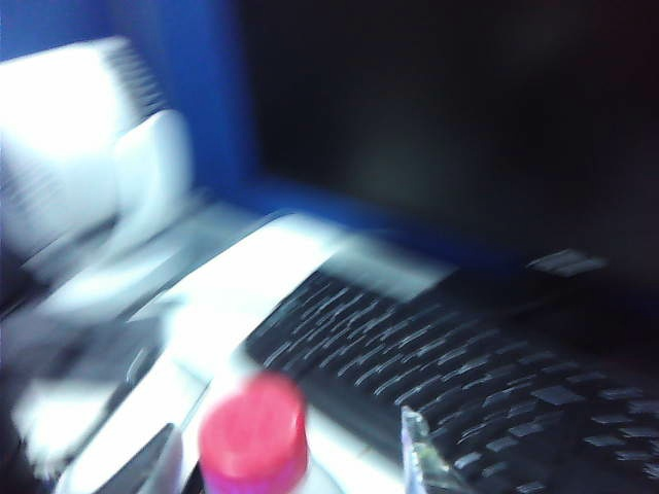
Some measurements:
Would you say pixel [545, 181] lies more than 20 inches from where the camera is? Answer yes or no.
No.
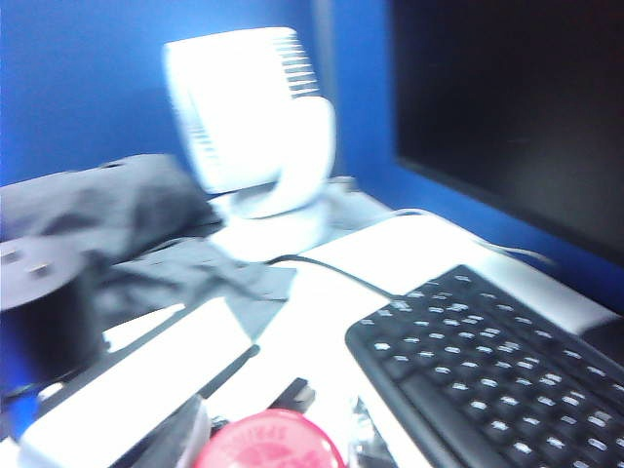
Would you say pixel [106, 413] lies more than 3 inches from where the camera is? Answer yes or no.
Yes.
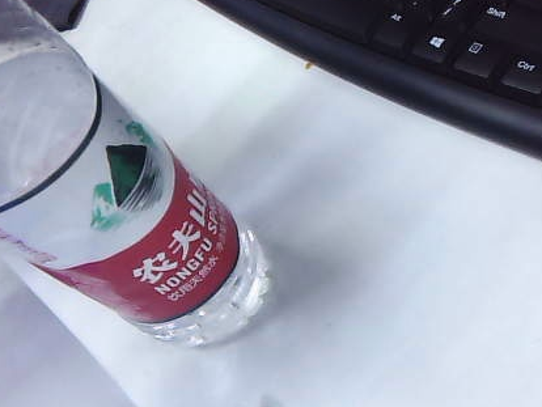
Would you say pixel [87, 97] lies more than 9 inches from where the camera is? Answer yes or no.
No.
